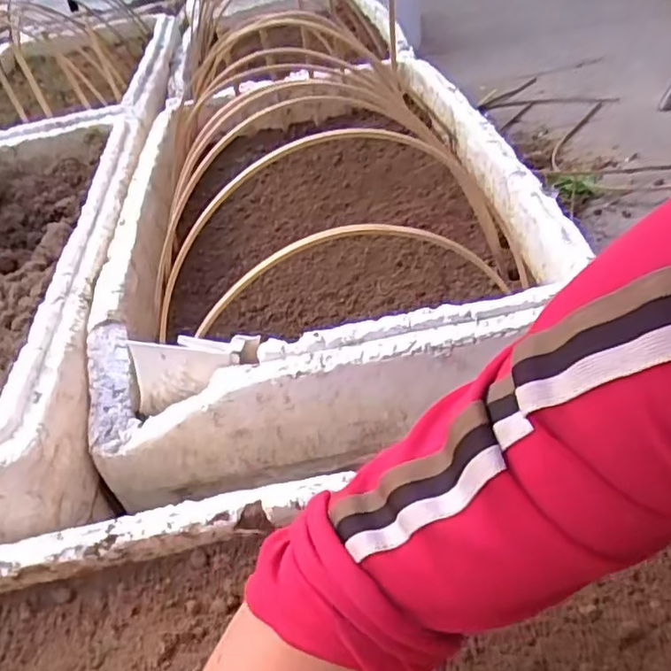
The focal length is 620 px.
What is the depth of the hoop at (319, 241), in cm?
50.7
